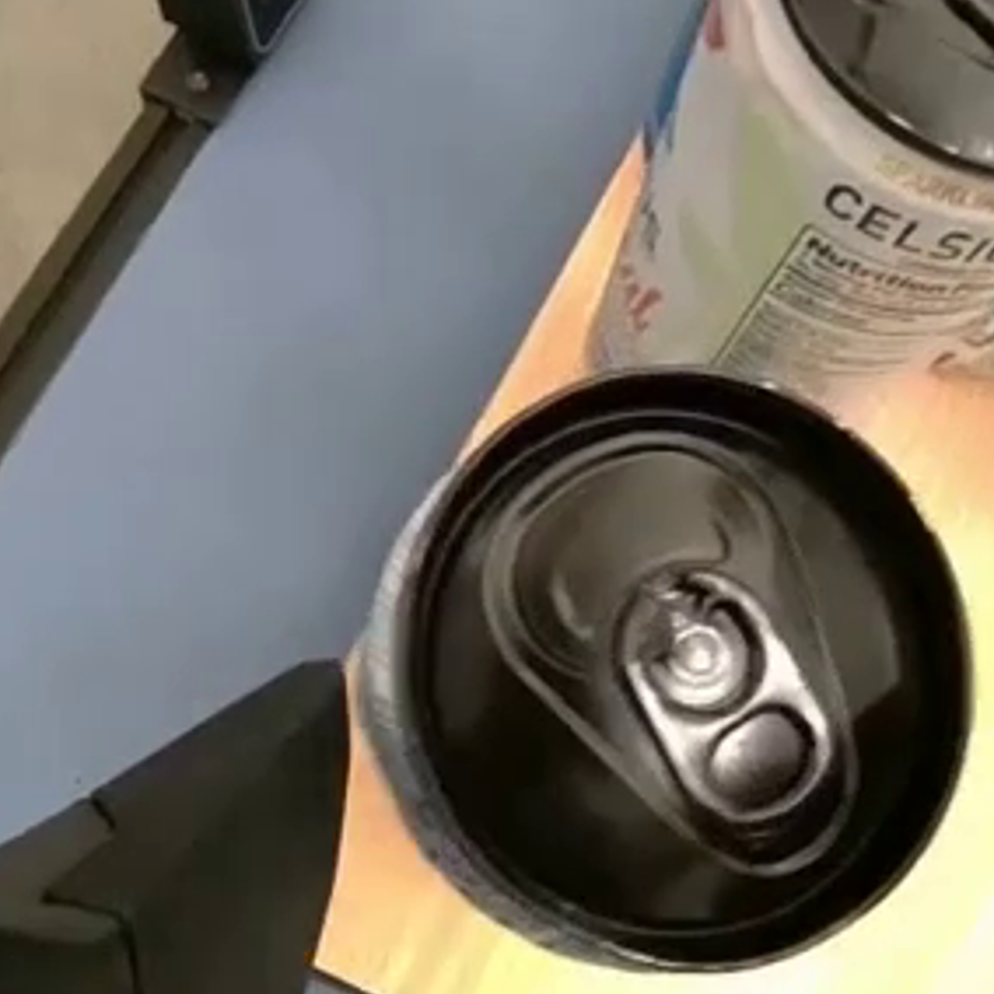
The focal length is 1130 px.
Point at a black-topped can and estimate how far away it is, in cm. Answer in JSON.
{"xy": [946, 68], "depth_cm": 12.4}
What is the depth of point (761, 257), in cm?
14.8
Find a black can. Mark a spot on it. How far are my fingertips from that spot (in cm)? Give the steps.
Where the fingertips would meet: pixel (711, 711), depth ~ 10.9 cm
Black can: pixel (666, 687), depth ~ 10.5 cm
Ahead = object depth - fingertip depth = 10.5 - 10.9 = -0.4 cm
Right of the fingertips ~ -0.5 cm
Down from the fingertips ~ -0.3 cm
Total distance = sqrt(ahead**2 + right**2 + down**2) = sqrt((-0.4)**2 + (-0.5)**2 + (-0.3)**2) = 0.7 cm
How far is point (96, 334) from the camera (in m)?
0.287
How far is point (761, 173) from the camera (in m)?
0.136
